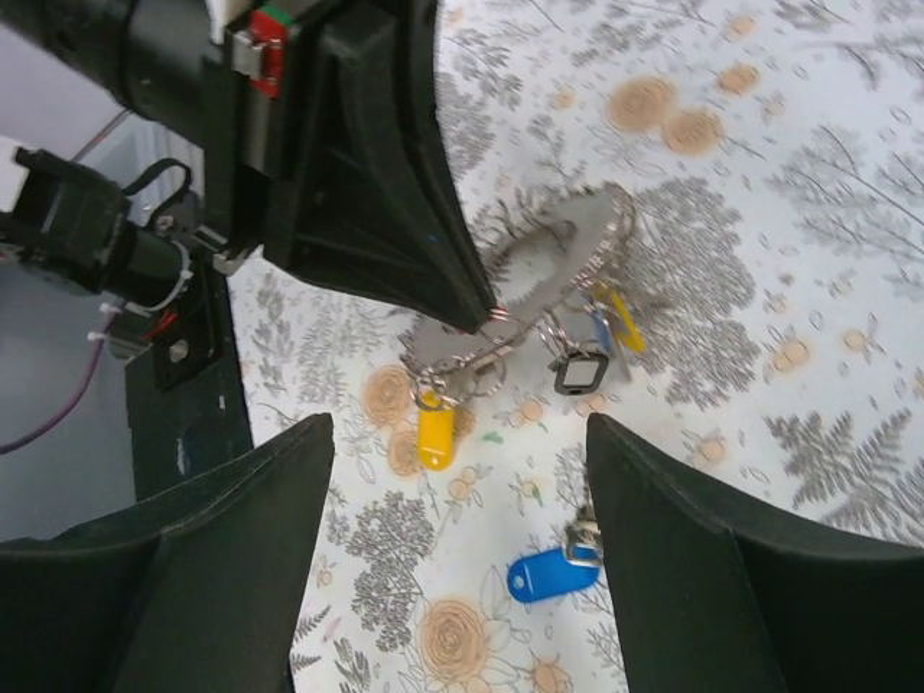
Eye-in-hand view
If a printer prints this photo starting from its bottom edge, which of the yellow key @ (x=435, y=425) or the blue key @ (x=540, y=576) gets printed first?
The blue key.
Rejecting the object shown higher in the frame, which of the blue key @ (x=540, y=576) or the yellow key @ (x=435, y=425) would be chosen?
The blue key.
